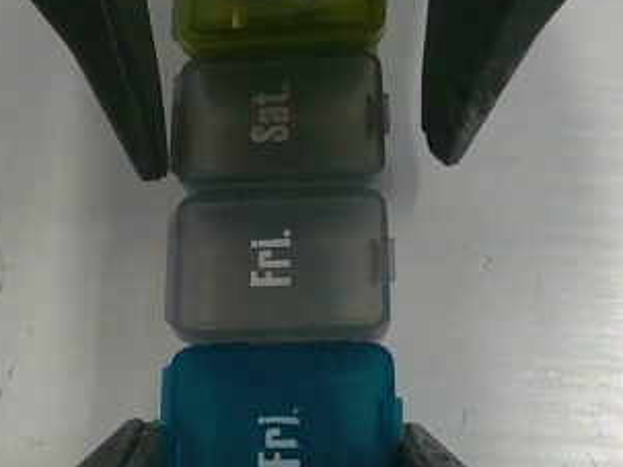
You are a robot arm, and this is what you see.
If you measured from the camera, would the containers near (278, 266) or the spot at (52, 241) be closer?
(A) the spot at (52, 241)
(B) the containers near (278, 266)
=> (B)
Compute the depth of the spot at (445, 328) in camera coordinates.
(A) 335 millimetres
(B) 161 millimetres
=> (B)
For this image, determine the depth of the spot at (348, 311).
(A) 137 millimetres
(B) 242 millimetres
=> (A)
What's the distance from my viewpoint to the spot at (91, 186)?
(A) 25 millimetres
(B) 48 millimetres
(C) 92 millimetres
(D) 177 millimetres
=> (D)
